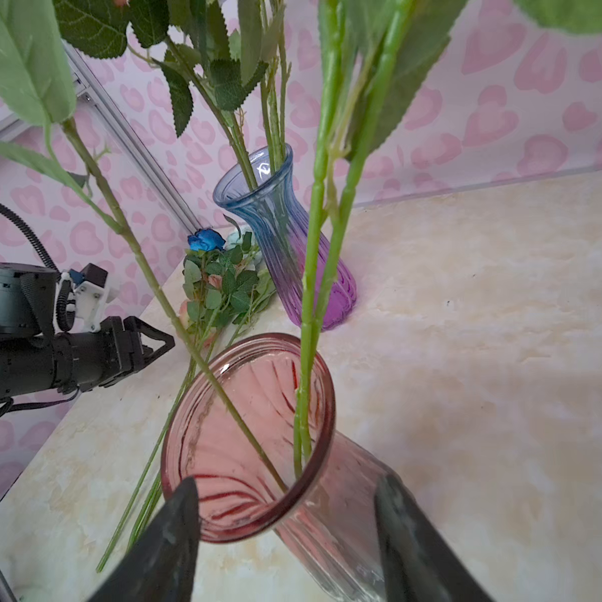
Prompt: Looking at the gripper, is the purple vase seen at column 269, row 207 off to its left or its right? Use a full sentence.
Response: Relative to the gripper, the purple vase seen at column 269, row 207 is on the left.

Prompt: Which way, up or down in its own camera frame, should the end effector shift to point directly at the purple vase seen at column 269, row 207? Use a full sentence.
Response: To line up on the purple vase seen at column 269, row 207, the camera view shows the gripper should go up.

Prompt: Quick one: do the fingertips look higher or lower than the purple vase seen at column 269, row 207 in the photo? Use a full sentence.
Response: The fingertips are lower in the photo.

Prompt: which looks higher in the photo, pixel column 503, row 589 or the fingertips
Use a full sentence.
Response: In the photo, the fingertips appear higher than pixel column 503, row 589.

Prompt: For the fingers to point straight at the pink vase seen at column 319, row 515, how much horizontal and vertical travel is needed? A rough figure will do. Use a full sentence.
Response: In the wrist camera view, aligning the jaws with the pink vase seen at column 319, row 515 takes a move of 2 cm right and 10 cm down.

